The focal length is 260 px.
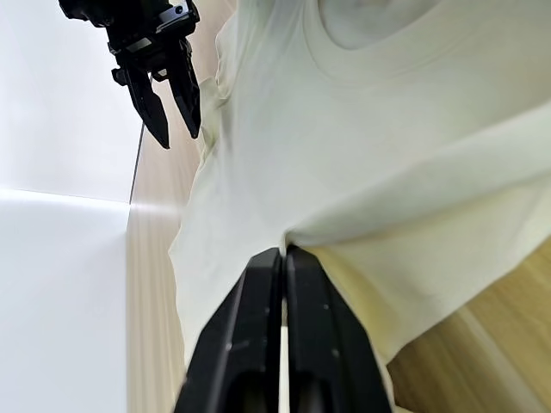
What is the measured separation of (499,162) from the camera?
8.1 cm

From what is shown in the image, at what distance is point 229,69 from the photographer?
28.9 centimetres

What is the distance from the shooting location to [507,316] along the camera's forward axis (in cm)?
8.9

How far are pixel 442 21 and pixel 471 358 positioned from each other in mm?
127

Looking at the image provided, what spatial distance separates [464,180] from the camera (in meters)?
0.09

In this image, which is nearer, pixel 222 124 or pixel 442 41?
pixel 442 41

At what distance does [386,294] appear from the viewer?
0.325 feet

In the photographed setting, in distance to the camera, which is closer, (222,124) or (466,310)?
(466,310)

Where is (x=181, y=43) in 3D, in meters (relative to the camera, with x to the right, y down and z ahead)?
(-0.090, -0.165, 0.237)

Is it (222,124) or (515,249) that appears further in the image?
(222,124)

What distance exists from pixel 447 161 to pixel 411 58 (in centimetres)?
5.3

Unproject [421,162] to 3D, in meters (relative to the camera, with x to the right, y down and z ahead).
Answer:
(0.053, -0.024, 0.099)

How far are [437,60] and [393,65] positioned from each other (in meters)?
0.02

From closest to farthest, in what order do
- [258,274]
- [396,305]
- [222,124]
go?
1. [258,274]
2. [396,305]
3. [222,124]

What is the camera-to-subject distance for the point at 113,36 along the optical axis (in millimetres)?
225

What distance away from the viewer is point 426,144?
3.94 inches

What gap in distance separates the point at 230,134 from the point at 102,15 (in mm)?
139

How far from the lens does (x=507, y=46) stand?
0.08 m

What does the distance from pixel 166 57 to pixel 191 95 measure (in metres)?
0.04

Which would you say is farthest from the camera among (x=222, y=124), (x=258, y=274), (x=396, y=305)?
(x=222, y=124)

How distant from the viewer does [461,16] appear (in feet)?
0.31

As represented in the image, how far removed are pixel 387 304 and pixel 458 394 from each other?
0.04 meters

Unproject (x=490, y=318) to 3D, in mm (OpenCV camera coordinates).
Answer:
(73, 33, 91)
